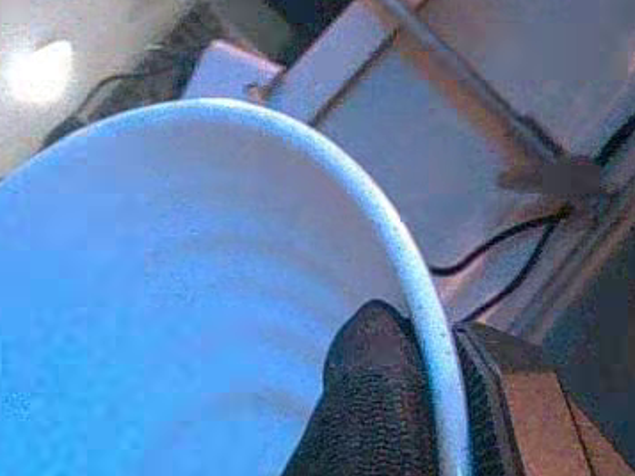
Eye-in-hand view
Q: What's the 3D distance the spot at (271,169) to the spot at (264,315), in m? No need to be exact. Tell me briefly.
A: Measured point to point, the spot at (271,169) and the spot at (264,315) are 0.04 metres apart.
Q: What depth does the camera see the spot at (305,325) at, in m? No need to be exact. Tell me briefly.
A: Looking through the camera, the spot at (305,325) is about 0.14 metres away.
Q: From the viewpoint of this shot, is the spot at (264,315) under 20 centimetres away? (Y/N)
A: Y.
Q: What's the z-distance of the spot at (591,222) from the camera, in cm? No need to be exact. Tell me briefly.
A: The spot at (591,222) is at a depth of 51 centimetres.
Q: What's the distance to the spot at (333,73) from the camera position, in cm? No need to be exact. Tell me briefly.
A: The spot at (333,73) sits 52 centimetres from the camera.
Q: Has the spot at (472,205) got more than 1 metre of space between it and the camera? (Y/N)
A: N.
